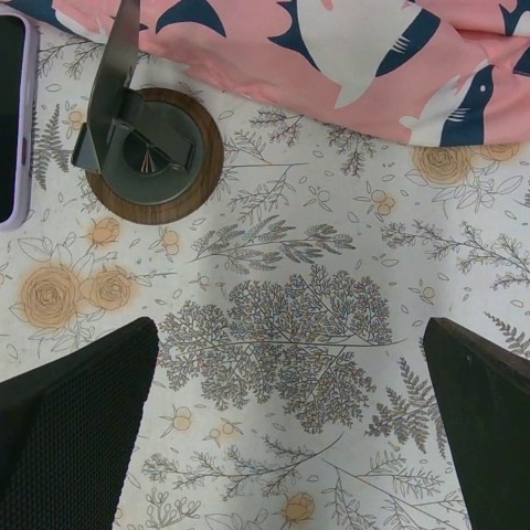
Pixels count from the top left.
Operator: How far forward along the gripper's pointing direction does the phone stand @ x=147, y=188 sit relative to the gripper's fingertips, in inches? Tell me briefly.
Robot: Approx. 6.3 inches.
Operator: How far forward along the gripper's pointing direction does the cloth @ x=404, y=71 sit relative to the gripper's fingertips, in inches? Tell me briefly.
Robot: Approx. 7.3 inches.
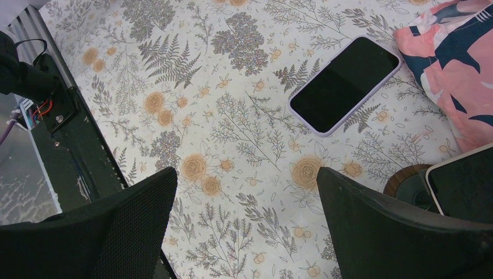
Operator: How far forward along the gripper's pointing direction does the cloth @ x=189, y=70 sit relative to the gripper's fingertips, in inches? Tell me briefly.
Robot: Approx. 11.7 inches.
Operator: How far forward along the gripper's pointing direction does the phone @ x=363, y=65 sit relative to the gripper's fingertips, in inches? Tell me briefly.
Robot: Approx. 8.6 inches.
